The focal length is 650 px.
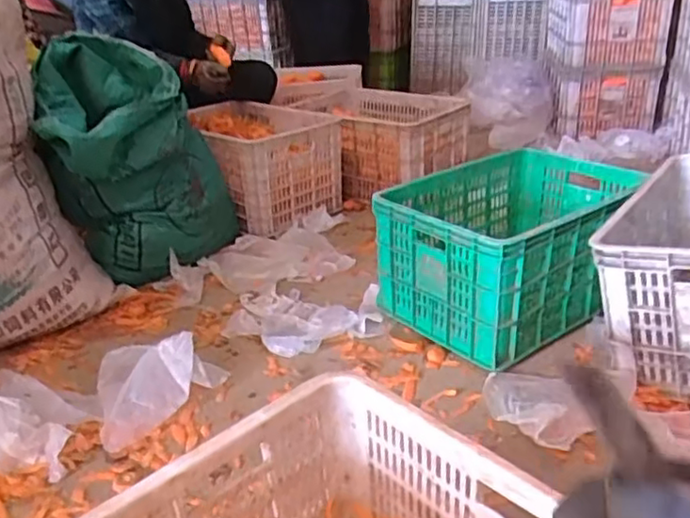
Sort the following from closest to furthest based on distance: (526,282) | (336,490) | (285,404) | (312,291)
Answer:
(285,404) → (336,490) → (526,282) → (312,291)

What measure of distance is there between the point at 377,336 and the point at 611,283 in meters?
0.45

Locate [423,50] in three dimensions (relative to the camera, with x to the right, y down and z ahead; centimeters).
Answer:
(33.5, -89.4, 279.8)

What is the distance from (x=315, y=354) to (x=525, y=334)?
15.74 inches

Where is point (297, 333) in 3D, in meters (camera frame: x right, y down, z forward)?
(-0.094, 0.149, 1.300)

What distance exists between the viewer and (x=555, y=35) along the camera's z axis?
248.8 cm

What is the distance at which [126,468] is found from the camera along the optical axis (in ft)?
3.29

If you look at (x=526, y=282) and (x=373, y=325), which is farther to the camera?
(x=373, y=325)

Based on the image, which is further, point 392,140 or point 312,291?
point 392,140

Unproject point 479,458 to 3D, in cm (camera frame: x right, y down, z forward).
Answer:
(12.9, 19.1, 62.5)

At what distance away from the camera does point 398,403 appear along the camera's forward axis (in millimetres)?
701

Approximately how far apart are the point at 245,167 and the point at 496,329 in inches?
34.36

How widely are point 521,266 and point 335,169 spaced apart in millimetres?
913

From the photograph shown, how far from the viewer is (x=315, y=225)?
5.826ft

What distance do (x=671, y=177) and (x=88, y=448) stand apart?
115.8cm

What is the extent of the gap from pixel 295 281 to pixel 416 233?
0.41 m

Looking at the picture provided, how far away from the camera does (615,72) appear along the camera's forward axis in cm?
230.0

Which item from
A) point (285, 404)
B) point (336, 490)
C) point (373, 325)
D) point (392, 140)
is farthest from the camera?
point (392, 140)

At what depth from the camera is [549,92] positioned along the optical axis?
8.451ft

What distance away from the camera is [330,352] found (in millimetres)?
1251

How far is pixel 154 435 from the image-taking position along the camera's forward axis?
106.7 cm

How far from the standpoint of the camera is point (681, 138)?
6.723 feet

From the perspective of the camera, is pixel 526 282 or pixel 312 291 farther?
pixel 312 291
